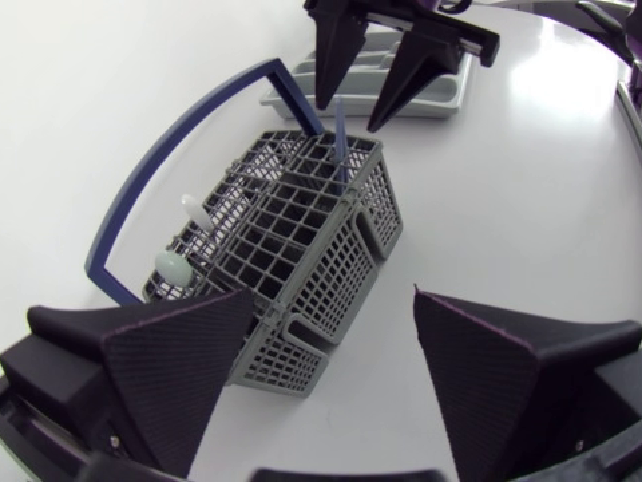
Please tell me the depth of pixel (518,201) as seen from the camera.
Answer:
Around 28.0 cm.
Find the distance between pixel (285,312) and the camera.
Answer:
That's 19.4 cm.
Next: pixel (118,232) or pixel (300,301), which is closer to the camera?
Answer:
pixel (118,232)
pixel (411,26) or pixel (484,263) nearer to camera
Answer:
Should be pixel (411,26).
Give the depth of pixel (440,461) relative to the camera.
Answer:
Depth: 18.6 cm.
